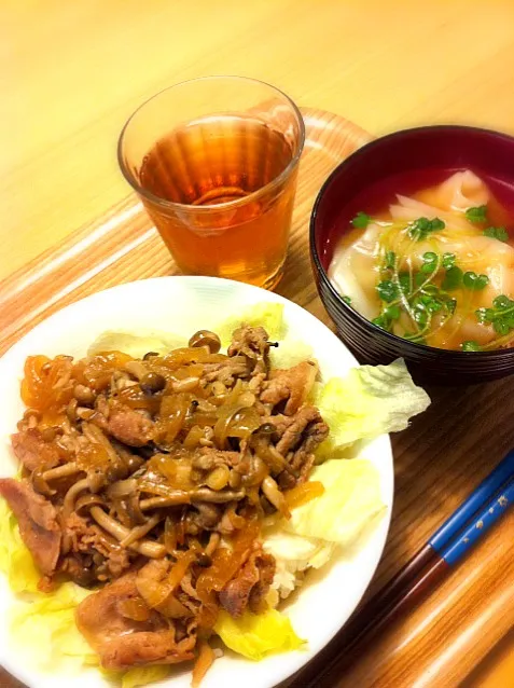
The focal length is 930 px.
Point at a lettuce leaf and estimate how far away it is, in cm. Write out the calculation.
Position in the image: (324, 520)
Opposite edges: (272, 587), (373, 466)
Size in the image = sqrt((373 - 272)^2 + (587 - 466)^2) = 158 px
Actual size: about 6.4 cm
Depth = focal length * actual size / size in the image = 930 * 6.4 / 158 = 37.7 cm
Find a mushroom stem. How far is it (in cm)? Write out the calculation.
Position in the image: (124, 534)
Opposite edges: (91, 511), (162, 556)
Size in the image = sqrt((162 - 91)^2 + (556 - 511)^2) = 84 px
Actual size: about 3.4 cm
Depth = focal length * actual size / size in the image = 930 * 3.4 / 84 = 37.6 cm
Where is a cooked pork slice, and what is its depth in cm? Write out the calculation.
Position in the image: (128, 631)
Opposite edges: (81, 603), (189, 659)
Size in the image = sqrt((189 - 81)^2 + (659 - 603)^2) = 122 px
Actual size: about 4.8 cm
Depth = focal length * actual size / size in the image = 930 * 4.8 / 122 = 36.6 cm
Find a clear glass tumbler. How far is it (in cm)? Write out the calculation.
Position in the image: (218, 174)
Opposite edges: (192, 81), (250, 281)
Size in the image = sqrt((250 - 192)^2 + (281 - 81)^2) = 208 px
Actual size: about 11.2 cm
Depth = focal length * actual size / size in the image = 930 * 11.2 / 208 = 50.1 cm
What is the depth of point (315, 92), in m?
0.642
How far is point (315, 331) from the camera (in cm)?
42.7
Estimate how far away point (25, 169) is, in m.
0.613
